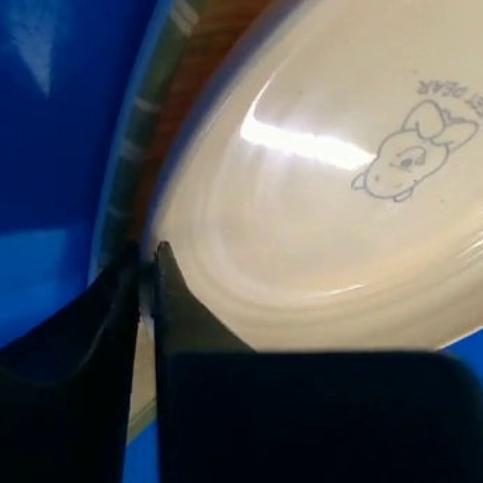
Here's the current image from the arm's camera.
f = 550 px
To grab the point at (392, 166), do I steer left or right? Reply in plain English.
My answer: right.
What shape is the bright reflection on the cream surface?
A long, narrow streak
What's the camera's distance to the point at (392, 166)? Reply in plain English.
Maybe 16.4 centimeters.
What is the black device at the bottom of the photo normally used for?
It is a gripper, used for grasping and holding objects.
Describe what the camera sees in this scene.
A glossy cream dish with a line drawing of a bear on it fills much of the right side, next to the rim of another dish with a patterned edge. Bright blue surfaces show around them. The dark jaws of a gripper reach in from the bottom and meet at the dish's edge.
